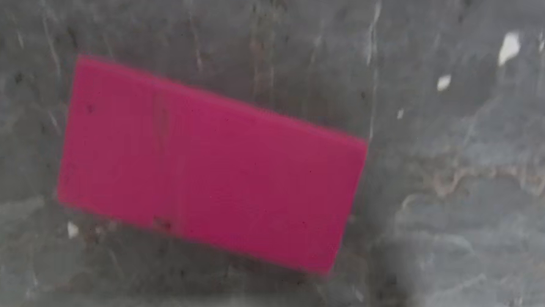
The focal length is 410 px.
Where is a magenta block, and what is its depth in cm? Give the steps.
Pixel: (212, 163)
Endpoints: (66, 127), (350, 209)
Apparent span = sqrt((350 - 66)**2 + (209 - 127)**2) = 296 px
Physical span ~ 6.6 cm
Depth = focal length * physical span / apparent span = 410 * 6.6 / 296 = 9.1 cm
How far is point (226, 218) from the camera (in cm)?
9.4
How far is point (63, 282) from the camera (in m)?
0.101
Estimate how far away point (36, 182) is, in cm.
9.5
